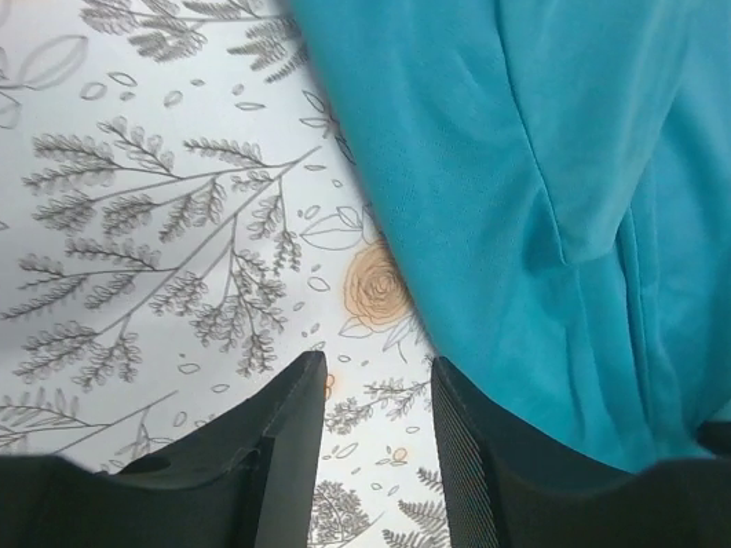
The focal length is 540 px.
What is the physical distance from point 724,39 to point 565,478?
302 mm

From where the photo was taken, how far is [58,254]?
0.162 metres

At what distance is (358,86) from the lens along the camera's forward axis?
186 millimetres

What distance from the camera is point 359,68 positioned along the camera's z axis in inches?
7.25

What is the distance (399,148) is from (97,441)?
149 millimetres

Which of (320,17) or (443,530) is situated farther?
(443,530)

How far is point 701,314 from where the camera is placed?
0.339 metres

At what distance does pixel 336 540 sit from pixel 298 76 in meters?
0.211

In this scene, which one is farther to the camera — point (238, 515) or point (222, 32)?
point (222, 32)

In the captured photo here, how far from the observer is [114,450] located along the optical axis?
18.9 centimetres

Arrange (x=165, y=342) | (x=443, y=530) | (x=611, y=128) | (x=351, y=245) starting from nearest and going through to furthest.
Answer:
1. (x=165, y=342)
2. (x=351, y=245)
3. (x=611, y=128)
4. (x=443, y=530)

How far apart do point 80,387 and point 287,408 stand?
0.111m

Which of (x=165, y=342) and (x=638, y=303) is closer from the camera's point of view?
(x=165, y=342)

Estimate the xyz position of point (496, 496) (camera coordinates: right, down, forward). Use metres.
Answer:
(0.016, 0.027, 0.064)

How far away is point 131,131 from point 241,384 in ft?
0.320

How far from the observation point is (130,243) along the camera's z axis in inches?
6.75

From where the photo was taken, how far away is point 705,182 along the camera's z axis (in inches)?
11.74

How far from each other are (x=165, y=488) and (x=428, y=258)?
18.5 centimetres

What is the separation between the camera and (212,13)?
0.538 feet

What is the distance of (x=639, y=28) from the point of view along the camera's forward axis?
0.237 m

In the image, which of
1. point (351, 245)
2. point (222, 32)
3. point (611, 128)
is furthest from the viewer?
point (611, 128)

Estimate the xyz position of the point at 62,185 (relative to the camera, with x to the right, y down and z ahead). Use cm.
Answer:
(-8.7, -2.5, 15.8)

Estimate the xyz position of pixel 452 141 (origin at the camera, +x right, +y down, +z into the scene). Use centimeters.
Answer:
(3.4, -5.2, 21.3)
